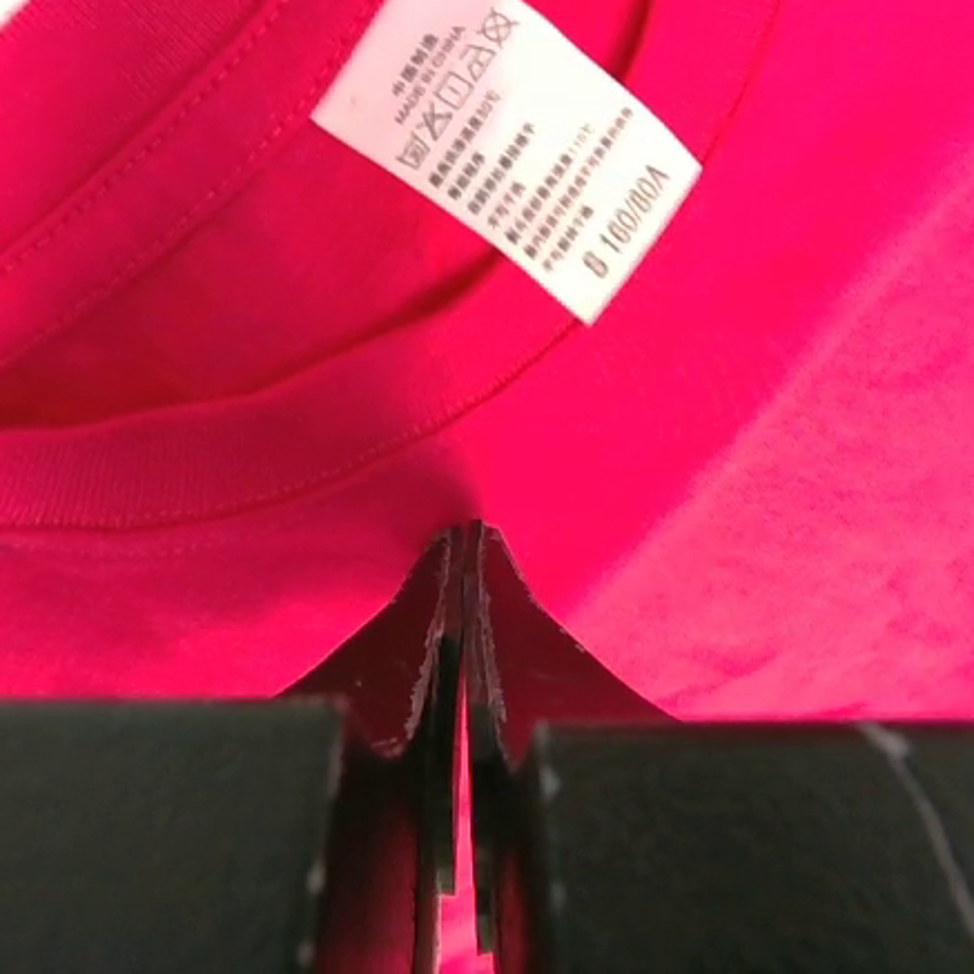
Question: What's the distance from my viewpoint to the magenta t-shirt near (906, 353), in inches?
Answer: 7.1

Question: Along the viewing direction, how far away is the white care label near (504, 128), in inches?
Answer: 4.6

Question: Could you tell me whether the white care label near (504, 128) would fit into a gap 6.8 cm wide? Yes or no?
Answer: Yes

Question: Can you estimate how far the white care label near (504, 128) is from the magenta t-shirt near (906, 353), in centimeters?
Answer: 11.0

